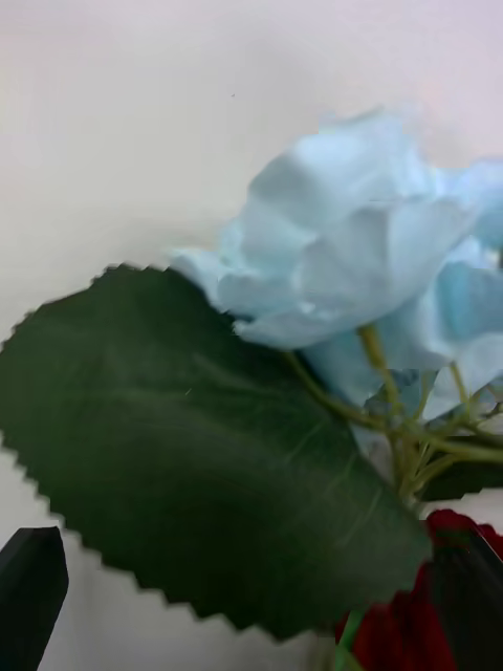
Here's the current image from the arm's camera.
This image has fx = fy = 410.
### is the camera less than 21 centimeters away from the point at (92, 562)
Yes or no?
Yes

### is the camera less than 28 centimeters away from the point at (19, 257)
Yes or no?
Yes

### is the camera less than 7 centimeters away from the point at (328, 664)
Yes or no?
No

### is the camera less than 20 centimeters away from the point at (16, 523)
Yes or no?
Yes

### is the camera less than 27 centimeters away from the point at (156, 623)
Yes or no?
Yes

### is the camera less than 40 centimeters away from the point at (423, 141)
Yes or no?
Yes

